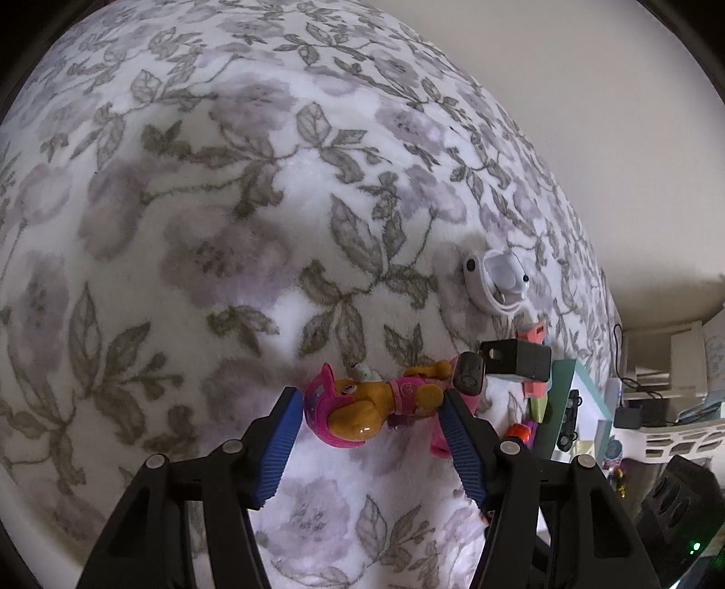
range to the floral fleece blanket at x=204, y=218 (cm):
12.0
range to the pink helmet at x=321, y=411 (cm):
10.7
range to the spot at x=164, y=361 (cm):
10.4
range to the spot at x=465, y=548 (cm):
17.8
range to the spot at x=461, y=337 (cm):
19.4
